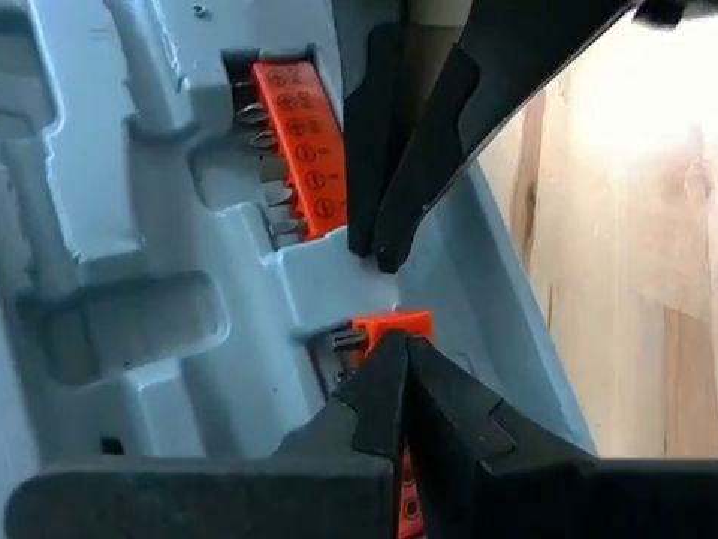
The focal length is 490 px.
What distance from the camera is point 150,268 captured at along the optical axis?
0.109 meters

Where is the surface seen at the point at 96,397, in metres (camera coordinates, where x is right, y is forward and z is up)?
(-0.055, 0.100, -0.027)

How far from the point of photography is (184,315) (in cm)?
11.2

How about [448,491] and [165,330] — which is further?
[165,330]

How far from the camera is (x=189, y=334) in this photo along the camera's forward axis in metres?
0.111

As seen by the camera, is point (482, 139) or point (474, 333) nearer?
point (482, 139)

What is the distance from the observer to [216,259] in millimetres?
115

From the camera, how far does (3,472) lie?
89 mm

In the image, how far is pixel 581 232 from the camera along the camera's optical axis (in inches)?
6.56

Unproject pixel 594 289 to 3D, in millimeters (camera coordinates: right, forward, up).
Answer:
(79, 163, -7)

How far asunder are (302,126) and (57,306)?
0.071 meters

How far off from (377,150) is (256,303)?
45 millimetres

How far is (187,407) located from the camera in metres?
0.104

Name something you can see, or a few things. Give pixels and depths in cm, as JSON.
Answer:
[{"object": "long orange bit holder", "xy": [298, 142], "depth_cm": 12.3}]

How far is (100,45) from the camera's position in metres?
0.113

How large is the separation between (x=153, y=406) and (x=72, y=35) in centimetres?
8.8

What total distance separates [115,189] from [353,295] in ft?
0.194

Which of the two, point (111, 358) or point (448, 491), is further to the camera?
point (111, 358)
